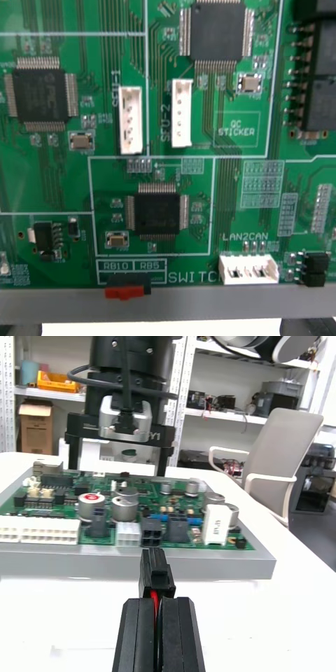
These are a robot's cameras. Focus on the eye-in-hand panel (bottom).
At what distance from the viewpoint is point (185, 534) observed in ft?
0.59

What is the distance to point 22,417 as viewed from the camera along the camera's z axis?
222.3 centimetres

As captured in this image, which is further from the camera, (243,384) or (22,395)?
(243,384)

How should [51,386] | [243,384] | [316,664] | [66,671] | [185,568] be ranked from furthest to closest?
[243,384], [51,386], [316,664], [66,671], [185,568]

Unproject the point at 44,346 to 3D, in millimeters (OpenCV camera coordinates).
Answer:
(-1088, -1384, 2285)

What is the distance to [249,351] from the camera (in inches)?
17.04

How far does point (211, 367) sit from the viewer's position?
2.63m

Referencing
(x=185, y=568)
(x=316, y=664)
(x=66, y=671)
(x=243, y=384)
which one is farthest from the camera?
(x=243, y=384)

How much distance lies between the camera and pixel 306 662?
0.30 meters

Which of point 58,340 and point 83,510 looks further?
point 58,340

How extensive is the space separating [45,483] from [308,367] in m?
2.98

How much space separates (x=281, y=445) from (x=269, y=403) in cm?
149.1

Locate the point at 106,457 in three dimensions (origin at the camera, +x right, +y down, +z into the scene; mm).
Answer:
(-580, -444, 2575)

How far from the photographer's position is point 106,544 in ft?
0.56

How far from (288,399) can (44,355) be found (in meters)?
2.29

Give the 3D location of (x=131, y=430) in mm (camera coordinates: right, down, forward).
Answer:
(-28, -57, 208)

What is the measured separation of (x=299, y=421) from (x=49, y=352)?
2.19 meters

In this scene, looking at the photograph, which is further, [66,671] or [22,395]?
[22,395]

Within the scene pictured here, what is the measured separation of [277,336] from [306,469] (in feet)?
7.74

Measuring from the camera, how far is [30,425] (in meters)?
2.26

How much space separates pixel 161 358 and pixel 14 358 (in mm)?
2394

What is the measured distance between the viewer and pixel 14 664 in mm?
243

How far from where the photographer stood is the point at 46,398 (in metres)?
2.33
